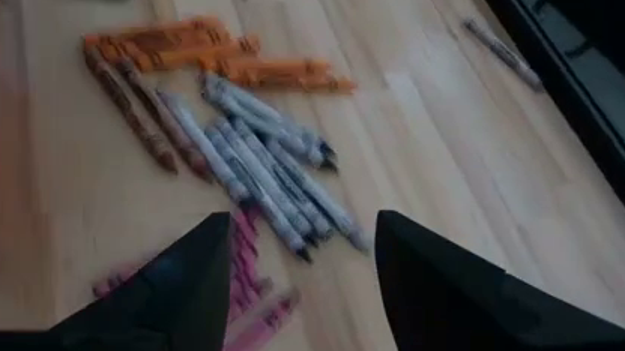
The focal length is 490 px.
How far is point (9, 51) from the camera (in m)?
0.265
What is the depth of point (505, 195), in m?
0.322
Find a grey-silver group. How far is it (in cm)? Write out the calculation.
Position in the image: (251, 144)
Opposite edges: (211, 74), (326, 238)
Apparent size = √((326 − 211)² + (238 − 74)²) = 200 px
Actual size ≈ 11.7 cm
Distance = focal length × actual size / apparent size = 490 × 11.7 / 200 = 28.7 cm
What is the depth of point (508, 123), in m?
0.363
